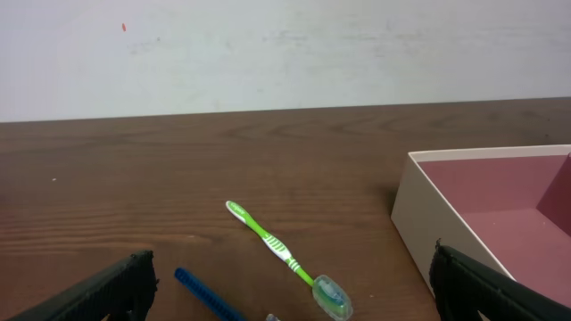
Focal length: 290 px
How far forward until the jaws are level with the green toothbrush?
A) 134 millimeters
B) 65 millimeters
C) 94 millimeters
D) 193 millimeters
C
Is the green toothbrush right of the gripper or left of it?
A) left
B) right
B
